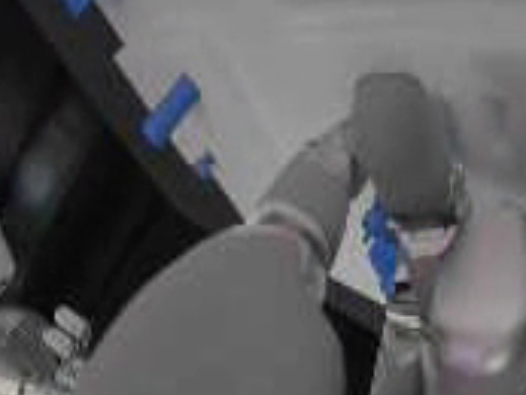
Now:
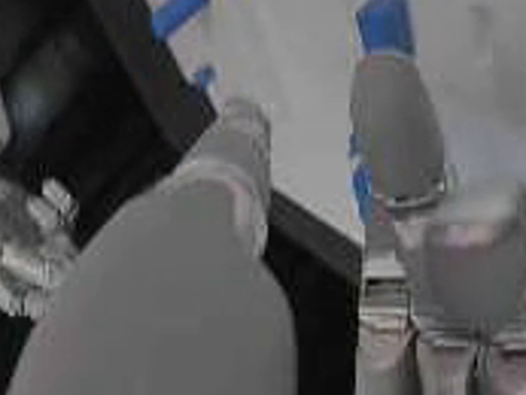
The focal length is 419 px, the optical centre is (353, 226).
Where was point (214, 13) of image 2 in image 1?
[209, 107]
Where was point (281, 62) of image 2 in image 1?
[284, 150]
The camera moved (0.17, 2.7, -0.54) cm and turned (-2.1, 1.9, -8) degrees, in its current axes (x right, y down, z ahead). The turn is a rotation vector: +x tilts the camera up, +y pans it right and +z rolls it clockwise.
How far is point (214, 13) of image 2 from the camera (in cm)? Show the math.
In image 1: (209, 107)
Lens distortion: too large to triangulate
Estimated depth ≈ 24.0 cm
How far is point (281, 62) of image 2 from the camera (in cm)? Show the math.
In image 1: (284, 150)
Lens distortion: too large to triangulate
Estimated depth ≈ 22.6 cm
